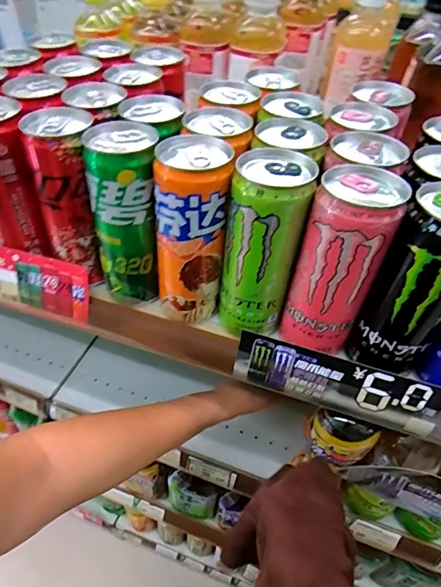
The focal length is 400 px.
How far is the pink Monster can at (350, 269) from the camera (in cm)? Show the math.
Edge pixels: (373, 166), (311, 349)
Actual size: about 14.4 cm
Size in pixels = sqrt((373 - 311)^2 + (349 - 166)^2) = 193 px
Depth = focal length * actual size / size in pixels = 400 * 14.4 / 193 = 29.8 cm
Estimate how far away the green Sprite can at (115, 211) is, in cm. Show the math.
Edge pixels: (120, 120), (120, 301)
Actual size: about 15.4 cm
Size in pixels = 301 - 120 = 181 px
Depth = focal length * actual size / size in pixels = 400 * 15.4 / 181 = 34.0 cm
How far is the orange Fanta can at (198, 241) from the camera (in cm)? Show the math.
Edge pixels: (197, 134), (174, 319)
Actual size: about 15.2 cm
Size in pixels = sqrt((197 - 174)^2 + (319 - 134)^2) = 186 px
Depth = focal length * actual size / size in pixels = 400 * 15.2 / 186 = 32.7 cm
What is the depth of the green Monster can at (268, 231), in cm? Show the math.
Edge pixels: (282, 149), (240, 336)
Actual size: about 14.9 cm
Size in pixels = sqrt((282 - 240)^2 + (336 - 149)^2) = 192 px
Depth = focal length * actual size / size in pixels = 400 * 14.9 / 192 = 31.0 cm
